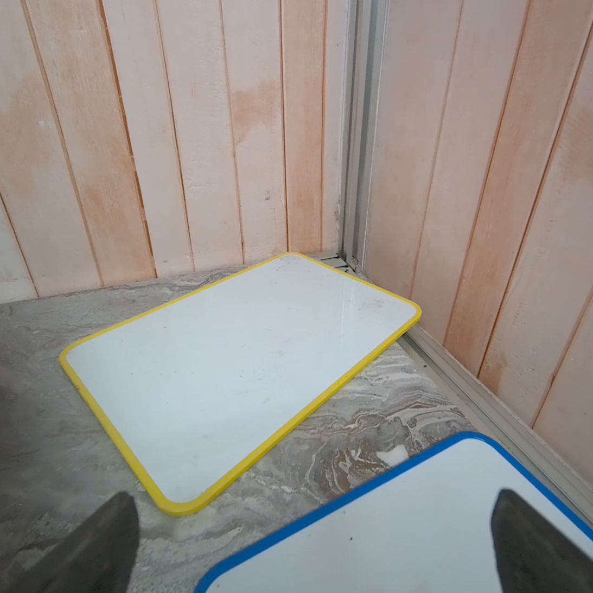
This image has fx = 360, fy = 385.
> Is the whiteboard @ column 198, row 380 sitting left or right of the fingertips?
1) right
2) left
2)
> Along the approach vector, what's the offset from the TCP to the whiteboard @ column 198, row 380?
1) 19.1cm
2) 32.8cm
1)
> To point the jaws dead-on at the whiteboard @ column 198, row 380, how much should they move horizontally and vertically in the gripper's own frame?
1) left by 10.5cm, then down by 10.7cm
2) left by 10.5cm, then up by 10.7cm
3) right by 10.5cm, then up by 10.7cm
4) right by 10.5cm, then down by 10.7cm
1)
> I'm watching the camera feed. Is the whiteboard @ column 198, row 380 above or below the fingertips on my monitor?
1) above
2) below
1)
